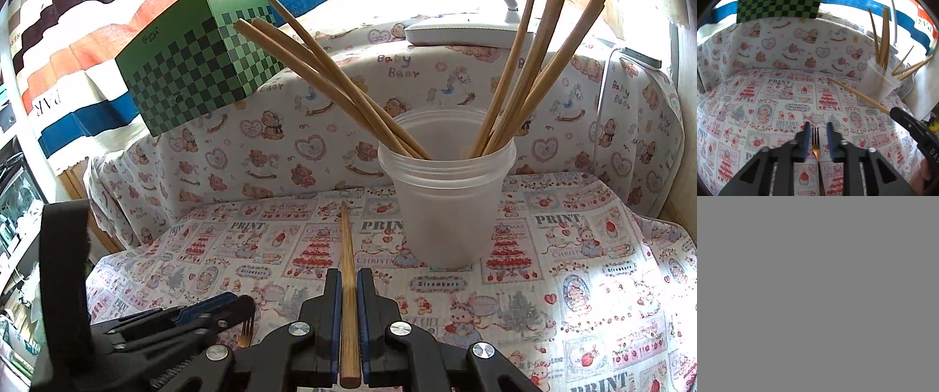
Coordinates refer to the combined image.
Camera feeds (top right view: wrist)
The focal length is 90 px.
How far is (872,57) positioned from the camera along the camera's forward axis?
17.1cm

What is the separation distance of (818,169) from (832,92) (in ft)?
0.53

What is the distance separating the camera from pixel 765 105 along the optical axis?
15.1 centimetres

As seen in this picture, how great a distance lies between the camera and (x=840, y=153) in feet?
0.23

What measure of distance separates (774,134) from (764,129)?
20mm

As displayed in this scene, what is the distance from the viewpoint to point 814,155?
0.12 metres

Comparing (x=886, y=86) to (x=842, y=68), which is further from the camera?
(x=842, y=68)

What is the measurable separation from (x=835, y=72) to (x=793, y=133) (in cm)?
20.7

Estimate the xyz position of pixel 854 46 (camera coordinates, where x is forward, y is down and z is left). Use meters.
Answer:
(0.195, -0.141, -0.097)

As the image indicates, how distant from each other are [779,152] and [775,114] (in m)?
0.10

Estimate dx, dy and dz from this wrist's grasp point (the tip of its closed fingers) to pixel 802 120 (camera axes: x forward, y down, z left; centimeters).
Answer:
(2.0, -0.1, 2.5)

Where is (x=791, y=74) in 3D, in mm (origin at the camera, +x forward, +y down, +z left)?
(221, -66, 66)

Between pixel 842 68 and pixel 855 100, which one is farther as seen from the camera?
pixel 842 68

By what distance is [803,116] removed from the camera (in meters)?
0.16

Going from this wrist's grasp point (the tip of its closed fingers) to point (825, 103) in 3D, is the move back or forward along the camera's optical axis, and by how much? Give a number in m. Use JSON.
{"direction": "forward", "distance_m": 0.058}

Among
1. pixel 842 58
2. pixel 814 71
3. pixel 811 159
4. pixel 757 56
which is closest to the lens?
pixel 811 159

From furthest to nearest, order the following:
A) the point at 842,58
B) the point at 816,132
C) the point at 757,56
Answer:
the point at 842,58 > the point at 757,56 > the point at 816,132

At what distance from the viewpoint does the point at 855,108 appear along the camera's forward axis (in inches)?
7.81

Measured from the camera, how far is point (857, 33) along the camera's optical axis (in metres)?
0.17

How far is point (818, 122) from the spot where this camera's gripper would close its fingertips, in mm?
25

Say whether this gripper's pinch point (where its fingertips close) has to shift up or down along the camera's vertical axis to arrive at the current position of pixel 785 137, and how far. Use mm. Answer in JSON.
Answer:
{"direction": "down", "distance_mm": 21}

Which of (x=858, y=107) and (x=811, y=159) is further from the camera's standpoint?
(x=858, y=107)

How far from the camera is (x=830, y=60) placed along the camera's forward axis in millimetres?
227

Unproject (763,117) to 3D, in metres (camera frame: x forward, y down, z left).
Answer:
(0.136, 0.028, 0.090)

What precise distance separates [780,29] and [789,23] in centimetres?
2.3

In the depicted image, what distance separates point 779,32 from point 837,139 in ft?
0.73

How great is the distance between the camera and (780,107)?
0.514 feet
